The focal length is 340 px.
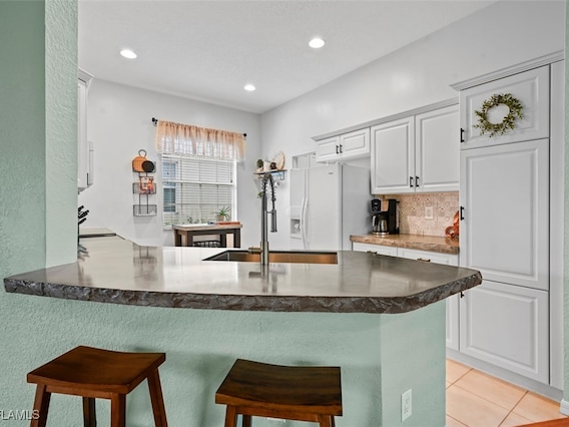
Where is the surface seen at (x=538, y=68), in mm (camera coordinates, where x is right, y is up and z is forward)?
(1688, 961, 2224)

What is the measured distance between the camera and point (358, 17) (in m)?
3.00

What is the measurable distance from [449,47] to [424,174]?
121 centimetres

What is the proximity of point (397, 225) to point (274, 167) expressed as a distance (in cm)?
230

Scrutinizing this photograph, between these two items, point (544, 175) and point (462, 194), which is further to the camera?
point (462, 194)

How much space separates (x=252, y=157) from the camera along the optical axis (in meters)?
5.83

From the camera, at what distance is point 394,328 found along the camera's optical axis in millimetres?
1287

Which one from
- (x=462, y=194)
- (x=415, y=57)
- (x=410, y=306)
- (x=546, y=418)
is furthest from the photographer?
(x=415, y=57)

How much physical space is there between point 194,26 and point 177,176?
2435mm

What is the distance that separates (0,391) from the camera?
4.62ft

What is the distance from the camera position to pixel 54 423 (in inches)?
55.9

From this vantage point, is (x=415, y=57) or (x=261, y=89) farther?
(x=261, y=89)

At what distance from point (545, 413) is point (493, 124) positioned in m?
1.90

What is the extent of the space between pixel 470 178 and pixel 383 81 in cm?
174

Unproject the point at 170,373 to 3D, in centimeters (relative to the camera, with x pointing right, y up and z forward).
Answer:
(-45, -63, 136)

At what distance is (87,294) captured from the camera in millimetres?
1080

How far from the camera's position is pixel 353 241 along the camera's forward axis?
3527mm

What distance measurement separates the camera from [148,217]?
4.84 m

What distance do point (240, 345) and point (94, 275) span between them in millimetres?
600

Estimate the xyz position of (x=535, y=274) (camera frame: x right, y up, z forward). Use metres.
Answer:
(1.67, -0.40, 2.23)

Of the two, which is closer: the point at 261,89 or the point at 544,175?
the point at 544,175

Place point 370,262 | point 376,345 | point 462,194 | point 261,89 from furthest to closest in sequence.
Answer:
point 261,89 → point 462,194 → point 370,262 → point 376,345

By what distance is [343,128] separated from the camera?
4.00 metres
